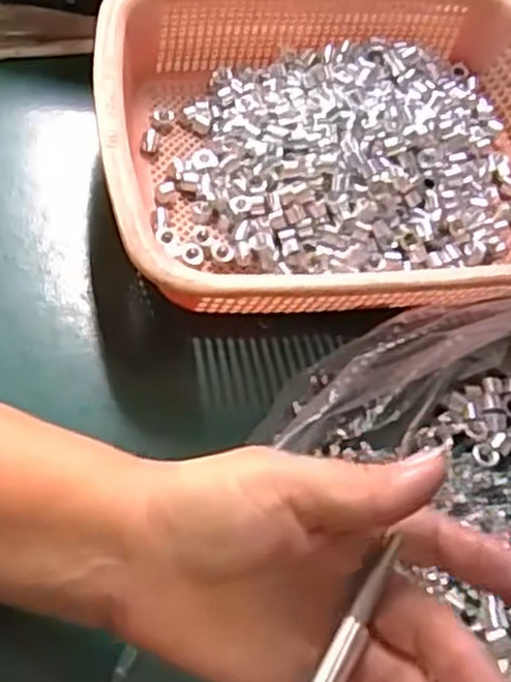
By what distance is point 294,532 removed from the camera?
0.960 ft

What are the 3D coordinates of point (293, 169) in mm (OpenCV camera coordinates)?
(22, -99, 447)

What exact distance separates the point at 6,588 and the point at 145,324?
16.9 centimetres

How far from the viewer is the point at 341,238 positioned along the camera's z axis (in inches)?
17.62

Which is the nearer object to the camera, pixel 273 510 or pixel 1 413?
pixel 273 510

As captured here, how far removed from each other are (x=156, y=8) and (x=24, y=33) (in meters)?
0.096

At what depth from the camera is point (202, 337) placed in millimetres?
433

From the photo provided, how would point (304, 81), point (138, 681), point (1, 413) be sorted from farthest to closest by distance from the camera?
point (304, 81)
point (138, 681)
point (1, 413)

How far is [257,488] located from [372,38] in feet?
1.097

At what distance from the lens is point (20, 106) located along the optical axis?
47.3 cm

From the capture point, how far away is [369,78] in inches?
19.13

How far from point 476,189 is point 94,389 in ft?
0.854

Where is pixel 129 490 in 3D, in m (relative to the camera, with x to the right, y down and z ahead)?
(-0.047, 0.052, 0.297)

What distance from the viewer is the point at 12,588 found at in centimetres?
31.0

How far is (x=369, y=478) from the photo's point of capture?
0.294 metres

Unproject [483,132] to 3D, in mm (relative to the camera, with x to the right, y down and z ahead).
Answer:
(149, -137, 517)

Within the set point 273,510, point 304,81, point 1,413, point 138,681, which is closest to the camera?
point 273,510

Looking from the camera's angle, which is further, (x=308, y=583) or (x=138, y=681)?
(x=138, y=681)

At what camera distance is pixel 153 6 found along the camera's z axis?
443mm

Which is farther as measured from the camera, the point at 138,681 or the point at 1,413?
the point at 138,681

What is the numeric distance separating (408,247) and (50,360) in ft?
0.687

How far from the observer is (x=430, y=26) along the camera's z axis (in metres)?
0.506

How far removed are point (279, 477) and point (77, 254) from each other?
0.205m
